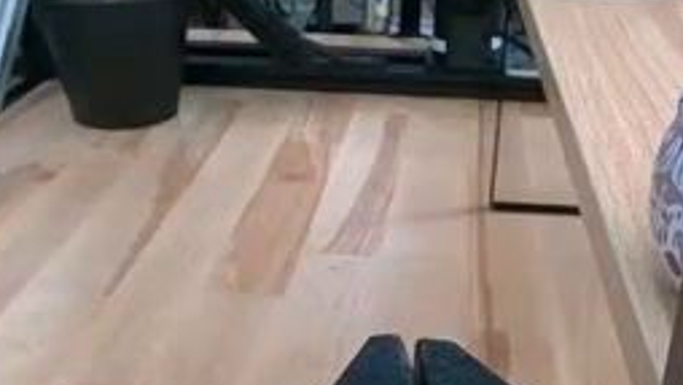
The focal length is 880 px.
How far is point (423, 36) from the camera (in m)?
0.767
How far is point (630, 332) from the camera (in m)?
0.157
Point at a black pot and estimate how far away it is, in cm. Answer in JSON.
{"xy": [114, 39], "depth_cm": 61.1}
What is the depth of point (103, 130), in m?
0.651
